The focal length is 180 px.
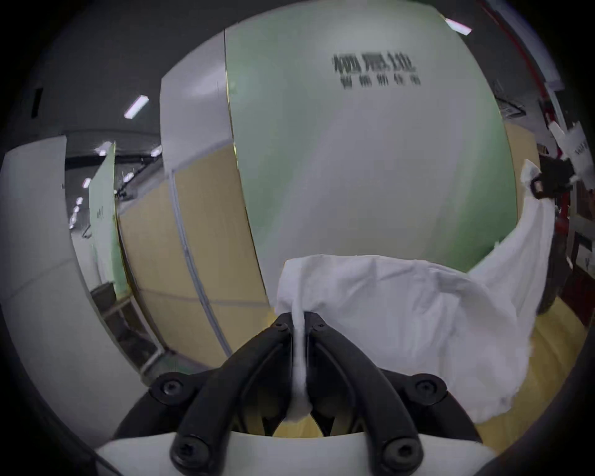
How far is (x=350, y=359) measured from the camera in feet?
0.198

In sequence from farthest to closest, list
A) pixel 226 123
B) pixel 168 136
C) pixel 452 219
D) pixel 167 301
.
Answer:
pixel 167 301, pixel 168 136, pixel 226 123, pixel 452 219

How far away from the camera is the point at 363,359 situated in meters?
0.060

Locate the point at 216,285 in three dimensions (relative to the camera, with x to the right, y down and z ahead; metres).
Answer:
(-0.380, 0.219, 0.753)

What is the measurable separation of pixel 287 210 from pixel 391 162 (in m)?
0.372

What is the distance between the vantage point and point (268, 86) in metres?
0.480

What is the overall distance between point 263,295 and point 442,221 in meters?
0.729

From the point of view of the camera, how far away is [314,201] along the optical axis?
0.552 metres

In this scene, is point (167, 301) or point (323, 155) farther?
point (167, 301)

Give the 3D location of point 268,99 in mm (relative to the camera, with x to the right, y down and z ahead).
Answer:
(-103, -494, 494)

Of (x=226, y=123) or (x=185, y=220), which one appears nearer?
(x=226, y=123)

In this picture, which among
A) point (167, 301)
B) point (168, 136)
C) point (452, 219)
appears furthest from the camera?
point (167, 301)

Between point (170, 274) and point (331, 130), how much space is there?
1.083m

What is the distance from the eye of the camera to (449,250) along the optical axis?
47.3 centimetres

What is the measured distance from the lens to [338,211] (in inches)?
21.35

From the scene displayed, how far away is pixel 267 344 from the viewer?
74 mm

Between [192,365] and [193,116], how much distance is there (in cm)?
178.3

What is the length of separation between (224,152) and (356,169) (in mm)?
480

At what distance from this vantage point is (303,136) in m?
0.506

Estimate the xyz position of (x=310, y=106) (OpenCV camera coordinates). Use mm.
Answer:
(44, -436, 473)

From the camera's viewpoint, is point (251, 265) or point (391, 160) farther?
point (251, 265)

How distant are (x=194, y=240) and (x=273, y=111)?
2.072 ft

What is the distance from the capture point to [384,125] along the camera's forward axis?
0.437 meters
